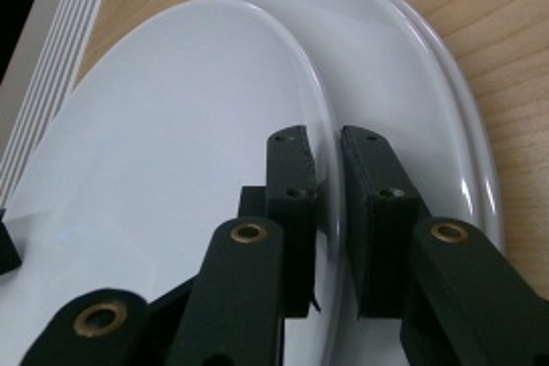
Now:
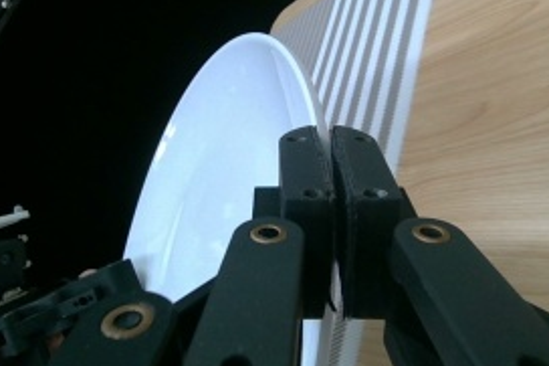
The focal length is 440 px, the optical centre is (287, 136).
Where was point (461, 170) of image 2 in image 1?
[108, 41]
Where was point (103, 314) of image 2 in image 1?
on the gripper
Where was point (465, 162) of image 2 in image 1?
[112, 35]
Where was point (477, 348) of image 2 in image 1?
on the gripper
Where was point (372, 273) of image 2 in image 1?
on the gripper
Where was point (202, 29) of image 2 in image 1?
out of view
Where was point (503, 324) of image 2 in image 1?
on the gripper
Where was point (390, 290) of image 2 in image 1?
on the gripper
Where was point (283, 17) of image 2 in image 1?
out of view
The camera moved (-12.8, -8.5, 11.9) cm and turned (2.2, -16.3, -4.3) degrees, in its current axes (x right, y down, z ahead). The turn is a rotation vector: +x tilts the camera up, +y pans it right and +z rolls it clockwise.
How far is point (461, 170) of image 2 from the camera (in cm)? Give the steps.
In image 1: (108, 41)
Lens distortion: small
Corrected for the turn = (108, 41) rotated by (-2.2, 16.3, 4.3) degrees = (249, 57)
Parallax in x = 249 - 461 = -212 px
Pixels from centre = 249 - 287 = -38 px
Depth = (focal length · move right - pixels from centre · move ahead) / parallax = (440 · (-12.8) - (-38) · 11.9) / (-212) = (-5632 - (-452.2)) / (-212) = -5179.8 / (-212) = 24.4 cm
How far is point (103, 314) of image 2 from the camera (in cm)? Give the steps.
In image 1: it moves with the camera, so can't triangulate
Depth ≈ 5.4 cm
